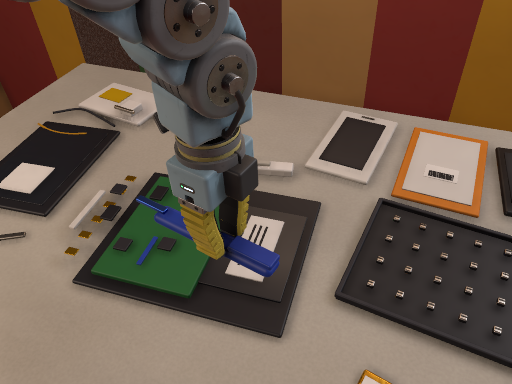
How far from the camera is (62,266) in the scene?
0.71 meters

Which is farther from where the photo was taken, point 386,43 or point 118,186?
point 386,43

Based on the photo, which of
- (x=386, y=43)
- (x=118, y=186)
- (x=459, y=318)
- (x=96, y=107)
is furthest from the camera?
(x=386, y=43)

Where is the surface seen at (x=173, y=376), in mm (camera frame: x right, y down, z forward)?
(-107, 240, 567)

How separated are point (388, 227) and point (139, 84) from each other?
773mm

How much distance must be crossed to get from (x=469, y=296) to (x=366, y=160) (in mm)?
330

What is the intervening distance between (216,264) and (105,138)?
17.99 inches

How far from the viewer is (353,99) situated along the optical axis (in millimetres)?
1519

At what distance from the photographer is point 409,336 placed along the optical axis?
1.952ft

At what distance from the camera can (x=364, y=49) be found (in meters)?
1.39

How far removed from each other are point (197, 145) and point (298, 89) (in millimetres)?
1256

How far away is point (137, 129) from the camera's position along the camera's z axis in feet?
3.31

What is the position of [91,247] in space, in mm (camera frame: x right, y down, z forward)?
(-279, 94, 741)

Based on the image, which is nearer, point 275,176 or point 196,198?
point 196,198

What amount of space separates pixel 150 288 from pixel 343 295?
0.942 ft

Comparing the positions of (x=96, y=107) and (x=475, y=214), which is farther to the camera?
(x=96, y=107)

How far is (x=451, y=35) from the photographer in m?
1.27

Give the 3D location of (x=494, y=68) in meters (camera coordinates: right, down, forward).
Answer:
(0.701, -0.363, 1.283)

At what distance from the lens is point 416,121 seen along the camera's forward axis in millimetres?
984

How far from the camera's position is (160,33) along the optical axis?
0.29m

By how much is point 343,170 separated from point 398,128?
209 millimetres

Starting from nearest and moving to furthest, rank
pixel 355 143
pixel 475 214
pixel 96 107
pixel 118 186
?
pixel 475 214, pixel 118 186, pixel 355 143, pixel 96 107

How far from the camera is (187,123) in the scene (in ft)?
1.20
